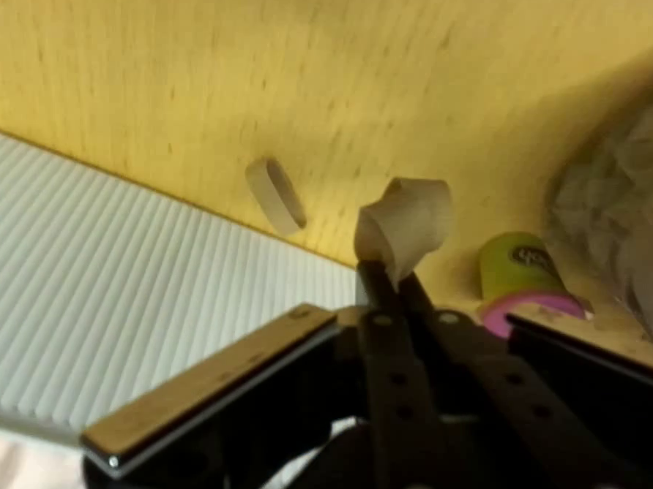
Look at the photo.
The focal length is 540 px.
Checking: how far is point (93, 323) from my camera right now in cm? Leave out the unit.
23
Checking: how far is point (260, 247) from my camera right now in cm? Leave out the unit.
32
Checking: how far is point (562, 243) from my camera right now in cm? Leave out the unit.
28
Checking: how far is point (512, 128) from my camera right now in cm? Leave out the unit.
26
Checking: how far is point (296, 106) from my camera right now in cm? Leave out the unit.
26
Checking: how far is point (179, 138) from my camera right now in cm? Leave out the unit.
28
